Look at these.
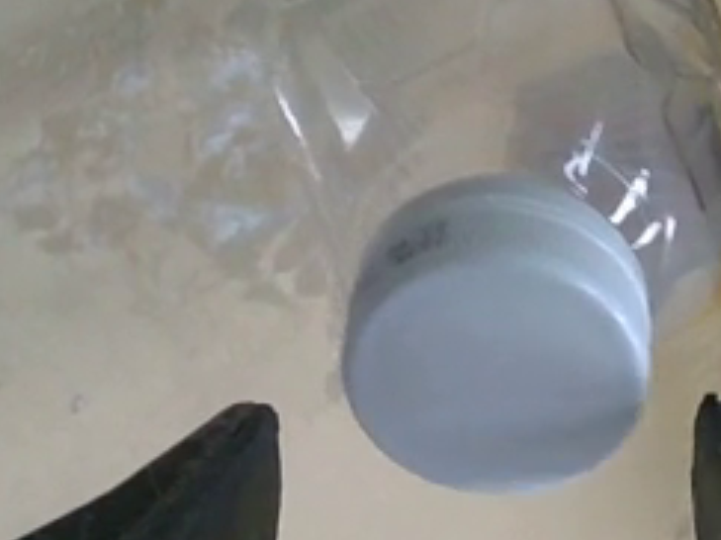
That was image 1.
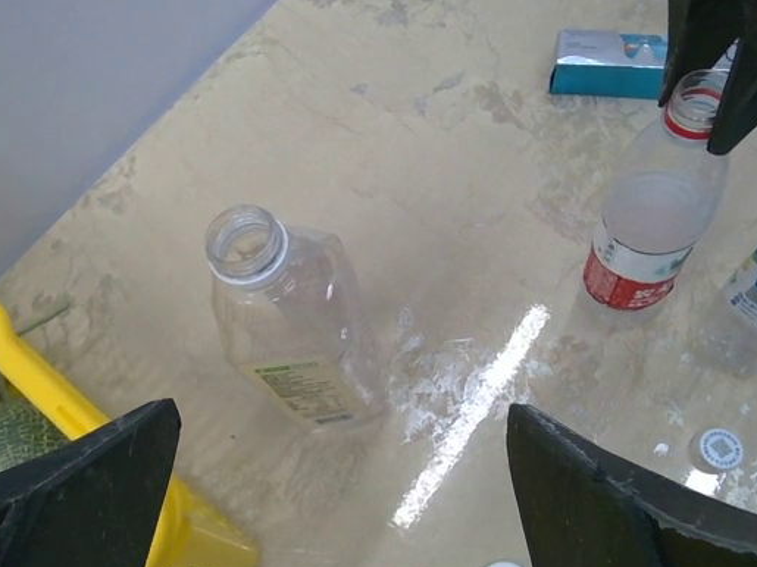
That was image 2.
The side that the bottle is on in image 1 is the right.
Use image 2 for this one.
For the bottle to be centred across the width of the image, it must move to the left.
